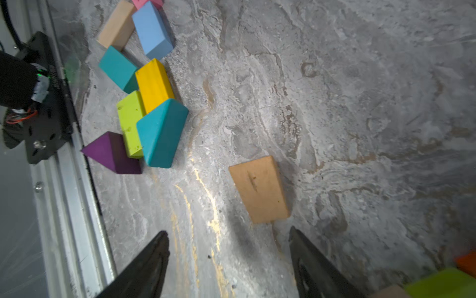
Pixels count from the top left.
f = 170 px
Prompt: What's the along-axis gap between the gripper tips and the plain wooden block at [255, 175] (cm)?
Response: about 3.3 centimetres

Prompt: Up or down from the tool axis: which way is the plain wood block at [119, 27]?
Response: up

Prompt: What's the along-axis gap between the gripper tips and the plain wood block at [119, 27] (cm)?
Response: about 17.6 centimetres

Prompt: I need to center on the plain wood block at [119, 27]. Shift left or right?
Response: left

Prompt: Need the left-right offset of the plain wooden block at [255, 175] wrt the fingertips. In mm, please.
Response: 16 millimetres right

